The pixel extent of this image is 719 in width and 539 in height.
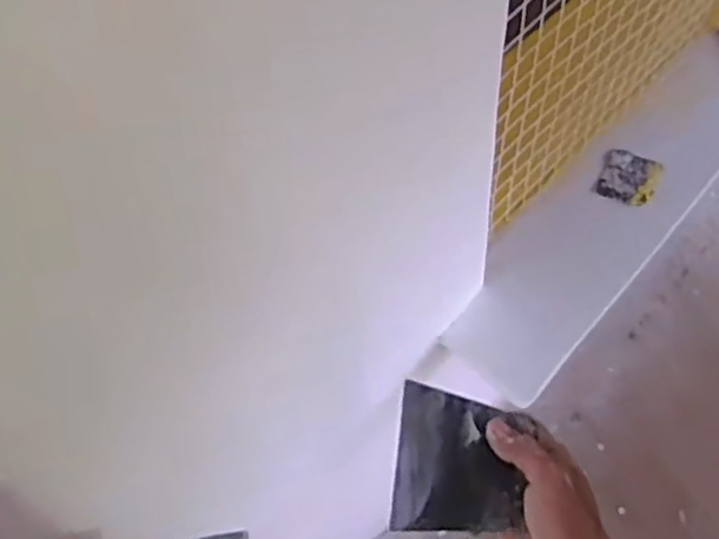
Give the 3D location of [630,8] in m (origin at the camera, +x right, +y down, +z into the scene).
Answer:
(0.488, -0.470, 1.288)

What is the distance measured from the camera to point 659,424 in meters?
2.034

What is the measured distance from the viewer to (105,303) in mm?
1311

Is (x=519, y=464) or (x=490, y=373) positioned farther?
(x=490, y=373)

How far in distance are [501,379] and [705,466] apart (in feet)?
2.864

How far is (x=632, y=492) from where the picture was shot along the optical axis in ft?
6.550

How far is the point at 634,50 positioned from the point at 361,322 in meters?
0.761

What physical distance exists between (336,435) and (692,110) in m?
1.150

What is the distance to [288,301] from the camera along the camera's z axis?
1379 millimetres

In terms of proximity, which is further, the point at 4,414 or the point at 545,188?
the point at 545,188

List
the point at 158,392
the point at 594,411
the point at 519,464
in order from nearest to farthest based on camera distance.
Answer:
the point at 519,464, the point at 158,392, the point at 594,411

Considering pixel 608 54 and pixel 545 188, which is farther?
pixel 545 188

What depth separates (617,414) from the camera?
2072mm

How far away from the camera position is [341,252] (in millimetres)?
1355

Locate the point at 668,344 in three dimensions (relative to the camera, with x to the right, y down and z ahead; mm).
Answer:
(872, 213, 2078)

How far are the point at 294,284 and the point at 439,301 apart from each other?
25.5 cm

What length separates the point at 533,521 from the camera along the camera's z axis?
491 millimetres

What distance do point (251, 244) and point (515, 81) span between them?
21.27 inches

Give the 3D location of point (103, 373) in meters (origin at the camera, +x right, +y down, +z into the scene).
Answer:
(-0.419, 0.167, 1.378)

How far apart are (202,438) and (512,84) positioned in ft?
2.735

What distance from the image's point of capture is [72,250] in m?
1.265

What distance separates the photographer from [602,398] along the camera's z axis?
2.094 m

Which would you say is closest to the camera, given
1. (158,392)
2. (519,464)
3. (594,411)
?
(519,464)
